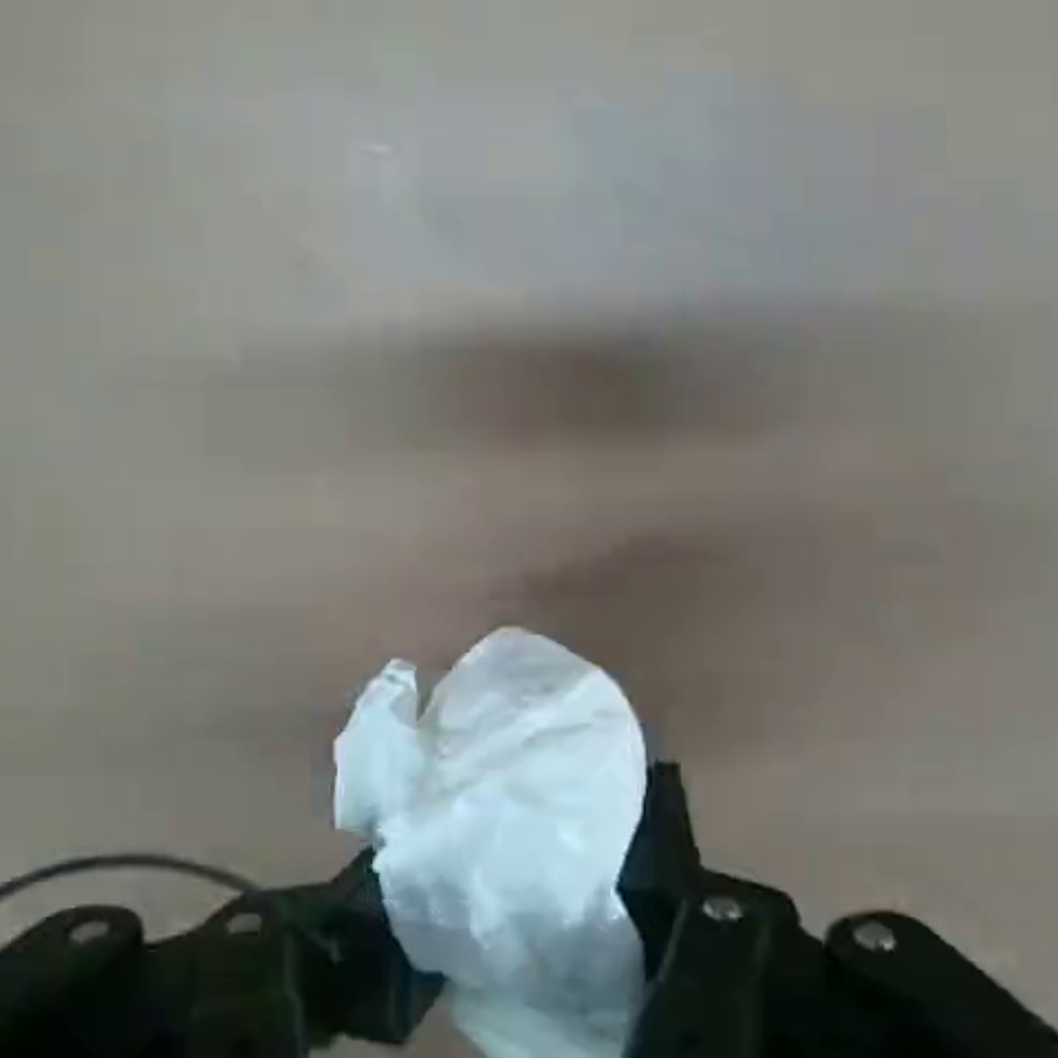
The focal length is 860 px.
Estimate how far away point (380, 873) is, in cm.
11.3
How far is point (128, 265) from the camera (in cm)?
19.1
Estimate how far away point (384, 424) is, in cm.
20.5
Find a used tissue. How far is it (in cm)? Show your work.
Pixel: (497, 794)
Opposite edges: (373, 843), (629, 843)
Size in pixels = 629 − 373 = 256 px
Real size ≈ 3.5 cm
Depth = focal length × real size / size in pixels = 860 × 3.5 / 256 = 11.8 cm
